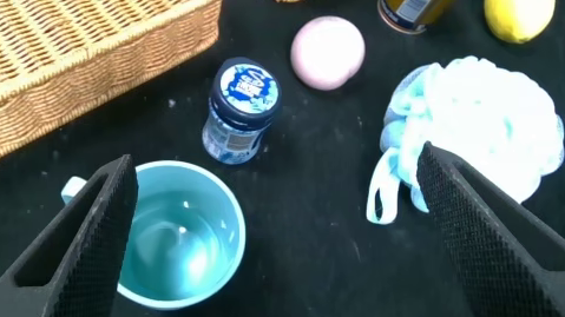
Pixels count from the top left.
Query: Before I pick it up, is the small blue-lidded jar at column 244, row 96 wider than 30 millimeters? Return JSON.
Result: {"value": true}
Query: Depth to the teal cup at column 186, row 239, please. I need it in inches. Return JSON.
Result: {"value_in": 11.2}
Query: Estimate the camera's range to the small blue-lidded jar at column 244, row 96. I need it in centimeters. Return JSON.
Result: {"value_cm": 25.6}
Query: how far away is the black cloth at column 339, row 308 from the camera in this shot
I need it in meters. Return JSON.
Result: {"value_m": 0.293}
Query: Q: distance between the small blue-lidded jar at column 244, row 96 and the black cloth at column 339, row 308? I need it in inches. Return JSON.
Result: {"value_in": 6.9}
